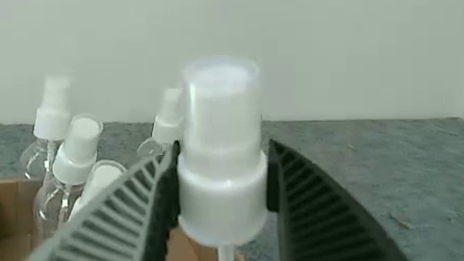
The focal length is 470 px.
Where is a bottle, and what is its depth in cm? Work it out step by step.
Pixel: (52, 118)
Edges: (32, 179), (65, 76)
Size in the image = √((65 - 32)² + (179 - 76)²) = 108 px
True size ≈ 7.2 cm
Depth = focal length × true size / size in the image = 470 × 7.2 / 108 = 31.3 cm
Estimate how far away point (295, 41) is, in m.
0.629
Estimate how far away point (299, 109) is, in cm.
68.8
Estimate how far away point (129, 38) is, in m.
0.533
